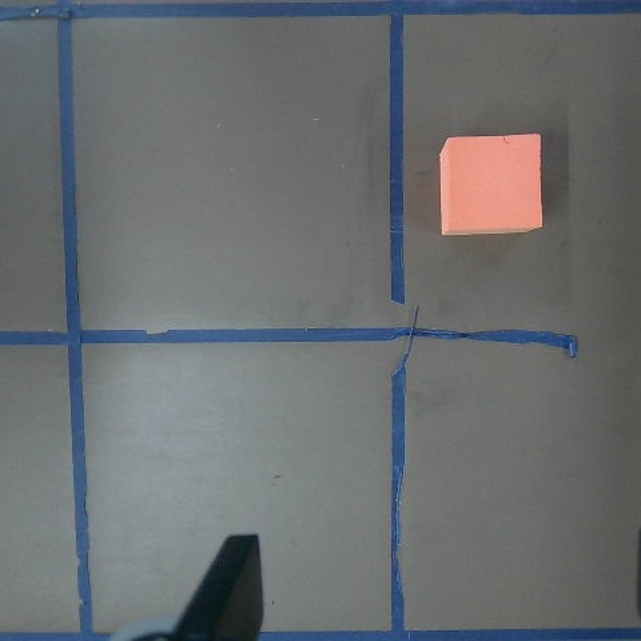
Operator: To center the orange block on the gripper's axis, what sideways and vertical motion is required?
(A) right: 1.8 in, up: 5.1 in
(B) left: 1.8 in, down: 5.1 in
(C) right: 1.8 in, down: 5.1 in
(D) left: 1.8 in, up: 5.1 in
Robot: A
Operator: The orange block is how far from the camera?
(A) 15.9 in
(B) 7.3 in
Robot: A
